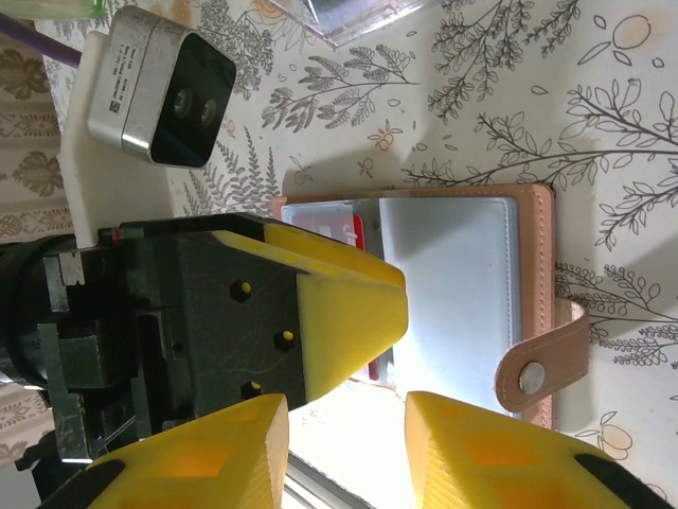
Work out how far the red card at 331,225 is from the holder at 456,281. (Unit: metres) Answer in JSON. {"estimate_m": 0.071}
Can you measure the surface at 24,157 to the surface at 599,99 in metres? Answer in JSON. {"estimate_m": 0.722}
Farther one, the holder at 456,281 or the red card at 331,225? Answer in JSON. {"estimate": "red card"}
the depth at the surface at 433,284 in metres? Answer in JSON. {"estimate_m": 0.174}
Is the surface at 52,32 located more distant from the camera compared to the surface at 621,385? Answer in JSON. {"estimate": true}
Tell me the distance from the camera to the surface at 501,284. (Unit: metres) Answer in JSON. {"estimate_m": 0.154}
